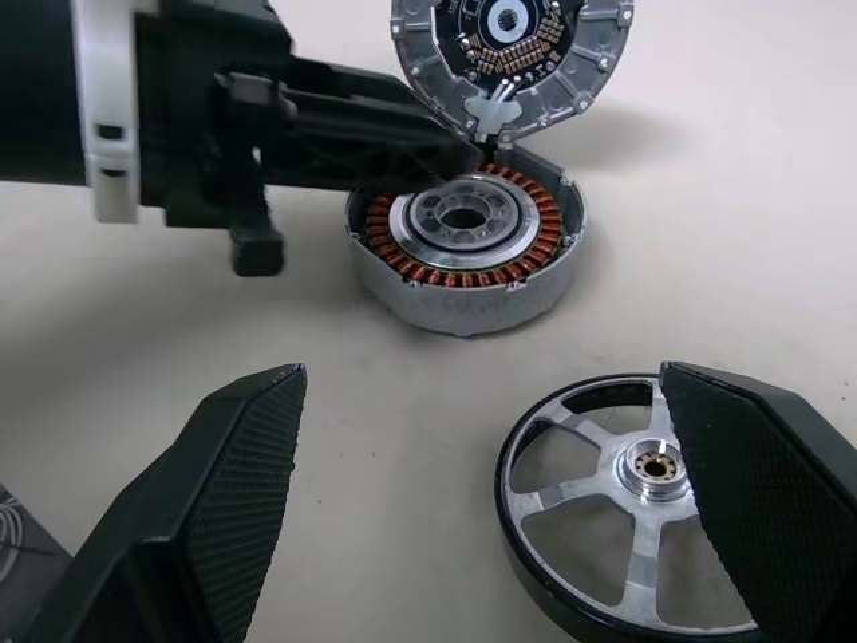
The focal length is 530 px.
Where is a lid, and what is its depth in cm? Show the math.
Position in the image: (506, 67)
Endpoints: (405, 71), (612, 71)
Size in the image = 612 - 405 = 207 px
True size ≈ 8.5 cm
Distance = focal length * true size / size in the image = 530 * 8.5 / 207 = 21.8 cm
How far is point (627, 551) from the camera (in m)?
0.153
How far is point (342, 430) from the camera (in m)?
0.181
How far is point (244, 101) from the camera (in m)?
0.129
